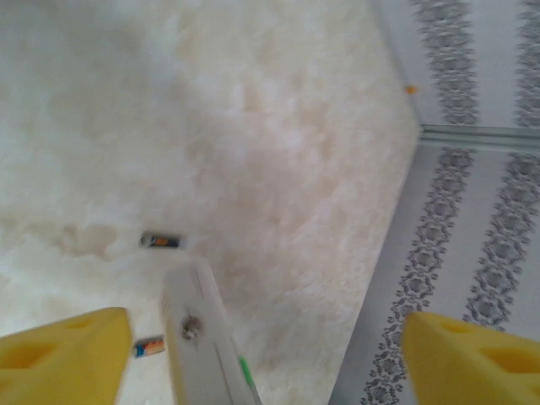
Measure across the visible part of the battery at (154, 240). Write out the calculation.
Actual span ≈ 3.5 cm
Opposite edges: (140, 239), (180, 242)
Apparent span = √((180 - 140)² + (242 - 239)²) = 40 px
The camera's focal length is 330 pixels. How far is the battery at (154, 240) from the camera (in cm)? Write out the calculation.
Distance from the camera = focal length × actual span / apparent span = 330 × 3.5 / 40 = 28.9 cm
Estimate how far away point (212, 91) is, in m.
0.297
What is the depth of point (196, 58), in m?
0.277
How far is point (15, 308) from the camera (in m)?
0.214
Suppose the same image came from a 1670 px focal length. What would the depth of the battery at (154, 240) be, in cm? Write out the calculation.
Distance from the camera = focal length × actual span / apparent span = 1670 × 3.5 / 40 = 146.1 cm
